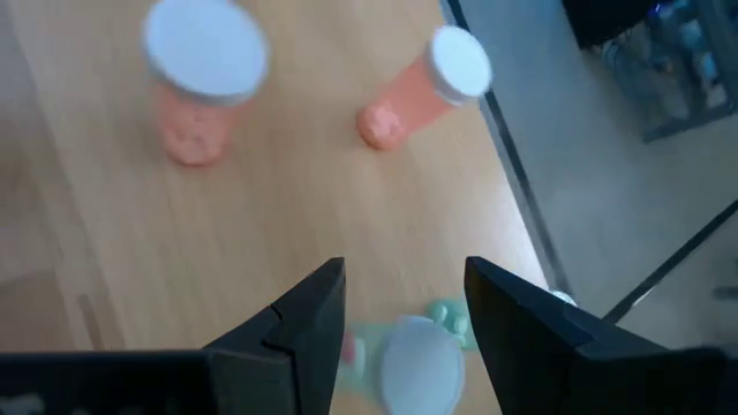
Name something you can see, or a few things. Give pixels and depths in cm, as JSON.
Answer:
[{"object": "green bottle", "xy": [411, 360], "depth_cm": 9.6}]

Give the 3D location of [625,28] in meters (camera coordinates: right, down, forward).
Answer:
(1.435, -1.039, 2.136)

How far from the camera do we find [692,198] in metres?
2.593

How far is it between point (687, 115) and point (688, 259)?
0.918 m

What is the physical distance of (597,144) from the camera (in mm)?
2126

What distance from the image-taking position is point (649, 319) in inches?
80.18

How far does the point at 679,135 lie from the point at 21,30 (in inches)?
137.28

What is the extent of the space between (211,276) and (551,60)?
2.347 metres

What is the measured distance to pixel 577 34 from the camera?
2274mm

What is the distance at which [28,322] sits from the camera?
0.348ft

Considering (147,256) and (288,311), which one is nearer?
(288,311)

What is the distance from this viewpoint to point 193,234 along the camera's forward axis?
132mm

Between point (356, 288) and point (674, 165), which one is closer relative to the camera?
point (356, 288)

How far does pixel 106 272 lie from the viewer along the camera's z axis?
0.117 metres

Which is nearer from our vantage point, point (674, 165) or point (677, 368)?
point (677, 368)

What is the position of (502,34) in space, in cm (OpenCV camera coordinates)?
(63.6, -88.4, 188.9)

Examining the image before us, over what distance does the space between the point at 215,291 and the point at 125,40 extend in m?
0.096

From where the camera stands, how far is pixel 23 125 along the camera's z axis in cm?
11.5
